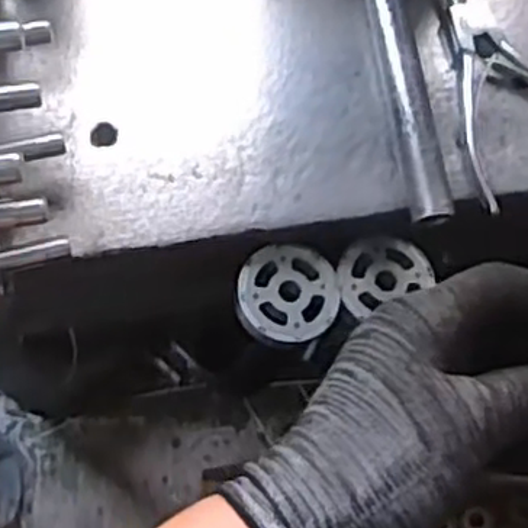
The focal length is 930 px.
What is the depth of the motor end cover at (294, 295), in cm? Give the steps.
Opposite edges: (235, 296), (341, 296)
Actual span ≈ 5.4 cm
Span in pixels = 341 - 235 = 106 px
Distance = focal length * actual span / span in pixels = 930 * 5.4 / 106 = 47.4 cm
